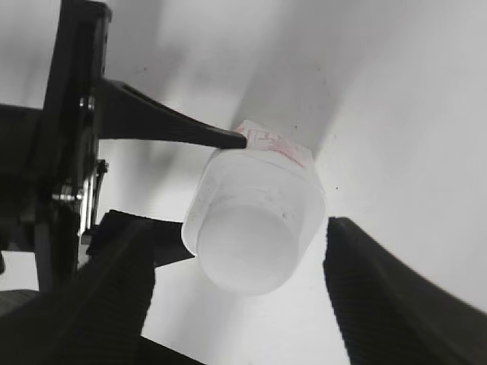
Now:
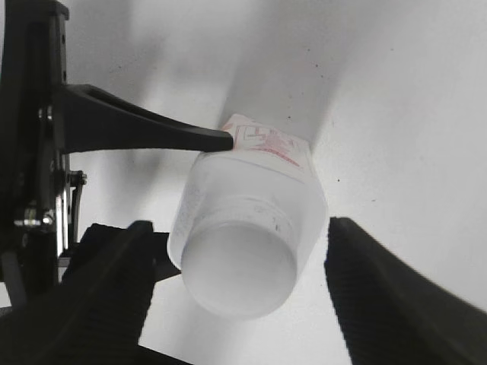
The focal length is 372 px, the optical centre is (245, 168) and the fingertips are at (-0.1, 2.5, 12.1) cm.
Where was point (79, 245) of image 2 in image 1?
[98, 227]
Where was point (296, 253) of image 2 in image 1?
[298, 240]
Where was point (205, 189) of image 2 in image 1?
[220, 180]
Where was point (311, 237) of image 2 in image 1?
[312, 228]
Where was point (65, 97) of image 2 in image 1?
[104, 89]
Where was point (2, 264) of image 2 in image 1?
[35, 234]
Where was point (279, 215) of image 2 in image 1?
[285, 206]
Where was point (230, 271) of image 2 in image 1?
[239, 250]
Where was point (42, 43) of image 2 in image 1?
[88, 41]
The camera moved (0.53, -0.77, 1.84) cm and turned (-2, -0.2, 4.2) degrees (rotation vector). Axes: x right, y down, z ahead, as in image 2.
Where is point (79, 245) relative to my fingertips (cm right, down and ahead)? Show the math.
Same point in image 1: (98, 227)
Lens distortion: small
Corrected for the turn = (98, 227) rotated by (2, 0.2, -4.2) degrees = (104, 224)
Shift in x = 104 − 79 = 25 px
Pixels from centre = 104 − 245 = -141 px
Depth = (focal length × move right − pixels from centre × move ahead) ÷ shift = (372 × 0.53 − (-141) × 1.84) ÷ 25 = (197.16 − (-259.44)) ÷ 25 = 456.6 ÷ 25 = 18.3 cm
Right of the camera = (x − centre x) × depth ÷ focal length = (79 − 245) × 18.3 ÷ 372 = -8.2 cm
Down from the camera = (y − centre y) × depth ÷ focal length = (245 − 168) × 18.3 ÷ 372 = 3.8 cm
Offset = (right, down, depth) − fingertips = (-8.2, 3.8, 18.3) − (-0.1, 2.5, 12.1) = (-8.1, 1.3, 6.2) cm
If I closed now, would that point be between the fingertips? no
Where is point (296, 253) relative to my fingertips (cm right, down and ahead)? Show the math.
Same point in image 1: (298, 240)
Lens distortion: small
Corrected for the turn = (298, 240) rotated by (2, 0.2, -4.2) degrees = (304, 223)
Shift in y = 223 − 253 = -30 px
Pixels from centre = 223 − 168 = 55 px
Depth = (focal length × move down − pixels from centre × move ahead) ÷ shift = (372 × (-0.77) − 55 × 1.84) ÷ (-30) = (-286.44 − 101.2) ÷ (-30) = -387.64 ÷ (-30) = 12.9 cm
Right of the camera = (x − centre x) × depth ÷ focal length = (296 − 245) × 12.9 ÷ 372 = 1.8 cm
Down from the camera = (y − centre y) × depth ÷ focal length = (253 − 168) × 12.9 ÷ 372 = 2.9 cm
Offset = (right, down, depth) − fingertips = (1.8, 2.9, 12.9) − (-0.1, 2.5, 12.1) = (1.9, 0.4, 0.8) cm
If I closed now, would that point be between the fingertips? maybe
